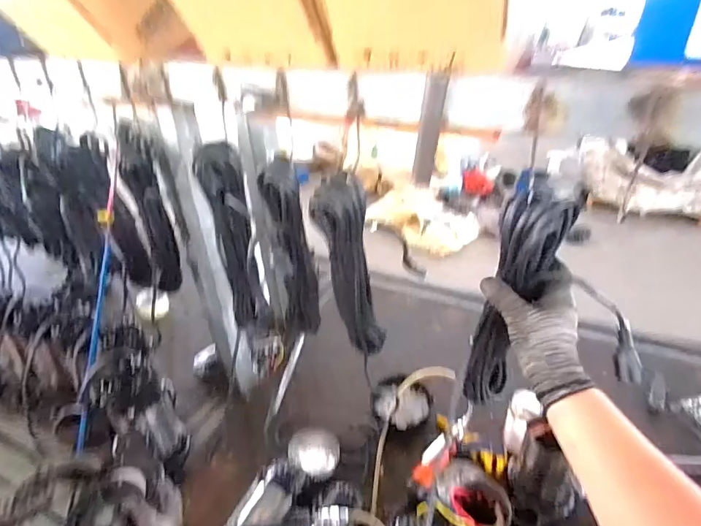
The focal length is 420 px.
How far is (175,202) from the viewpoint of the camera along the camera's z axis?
0.800 metres

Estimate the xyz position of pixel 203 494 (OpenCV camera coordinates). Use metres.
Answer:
(-0.297, 0.467, 0.843)

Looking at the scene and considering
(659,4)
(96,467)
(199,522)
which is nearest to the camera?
(659,4)

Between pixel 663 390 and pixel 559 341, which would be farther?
pixel 663 390

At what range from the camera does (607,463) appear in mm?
383

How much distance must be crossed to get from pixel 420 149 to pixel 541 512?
70.3 cm

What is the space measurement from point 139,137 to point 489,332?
0.669 m

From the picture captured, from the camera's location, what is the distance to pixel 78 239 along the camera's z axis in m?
0.900

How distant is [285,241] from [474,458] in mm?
632

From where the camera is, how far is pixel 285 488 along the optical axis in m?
0.780

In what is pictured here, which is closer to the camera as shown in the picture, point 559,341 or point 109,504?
point 559,341

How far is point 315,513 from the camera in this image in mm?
722

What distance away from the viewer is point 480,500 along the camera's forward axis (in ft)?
2.276

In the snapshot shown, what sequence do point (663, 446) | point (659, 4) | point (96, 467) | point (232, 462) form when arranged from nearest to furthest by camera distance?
point (659, 4)
point (96, 467)
point (232, 462)
point (663, 446)

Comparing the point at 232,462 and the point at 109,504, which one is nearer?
the point at 109,504

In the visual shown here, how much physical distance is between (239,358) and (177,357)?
14.36 inches

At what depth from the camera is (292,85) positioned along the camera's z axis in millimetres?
570

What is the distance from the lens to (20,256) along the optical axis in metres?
1.150

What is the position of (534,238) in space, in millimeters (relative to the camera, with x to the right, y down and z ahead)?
(193, -26, 438)

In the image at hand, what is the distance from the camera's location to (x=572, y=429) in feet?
1.355

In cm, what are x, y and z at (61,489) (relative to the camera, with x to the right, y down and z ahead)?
(-42.5, 33.3, 61.4)

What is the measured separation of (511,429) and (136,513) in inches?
27.80

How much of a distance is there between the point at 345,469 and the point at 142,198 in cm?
70.2
